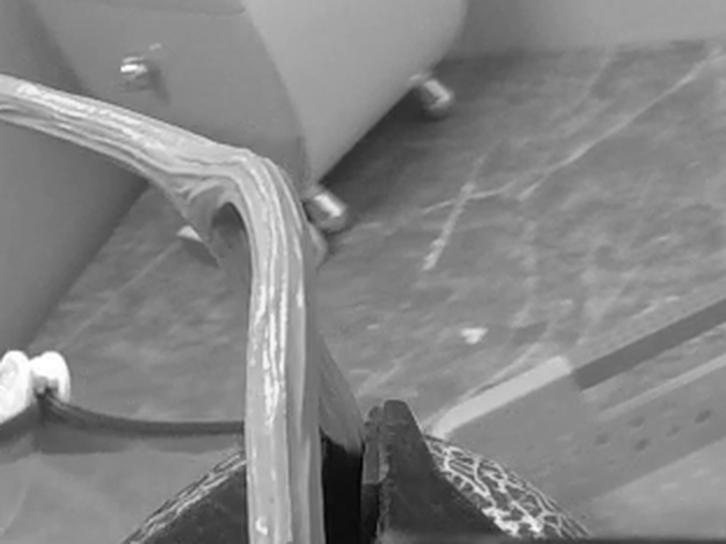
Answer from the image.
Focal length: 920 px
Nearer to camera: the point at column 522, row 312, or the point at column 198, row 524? The point at column 198, row 524 is nearer.
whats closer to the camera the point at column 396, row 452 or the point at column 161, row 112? The point at column 396, row 452 is nearer the lens.
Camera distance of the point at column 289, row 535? The camera is 7.8 centimetres from the point at column 289, row 535.
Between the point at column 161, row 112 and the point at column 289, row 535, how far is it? I get 54.8 centimetres.
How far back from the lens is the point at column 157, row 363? Approximately 57.8 centimetres.
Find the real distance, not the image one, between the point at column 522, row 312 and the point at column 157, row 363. Looks like 23.3 centimetres.
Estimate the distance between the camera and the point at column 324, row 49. It's 51.3 centimetres away.
